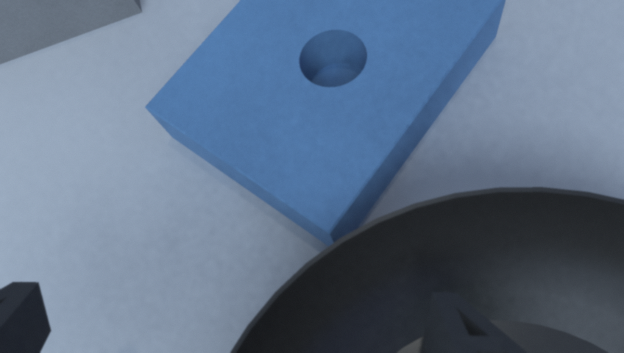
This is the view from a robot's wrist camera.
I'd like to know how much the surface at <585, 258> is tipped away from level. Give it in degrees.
Approx. 47 degrees.
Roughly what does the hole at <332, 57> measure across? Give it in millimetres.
Approx. 19 millimeters.
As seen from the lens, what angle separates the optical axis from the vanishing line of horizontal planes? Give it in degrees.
Approx. 66 degrees.
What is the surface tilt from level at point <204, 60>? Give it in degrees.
Approx. 0 degrees.
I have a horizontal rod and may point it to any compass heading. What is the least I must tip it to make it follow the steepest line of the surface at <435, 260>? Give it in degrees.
Approx. 47 degrees.
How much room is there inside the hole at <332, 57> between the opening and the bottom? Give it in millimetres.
Approx. 16 millimeters.
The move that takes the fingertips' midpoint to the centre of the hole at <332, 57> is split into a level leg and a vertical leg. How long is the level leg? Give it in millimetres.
Approx. 71 millimeters.
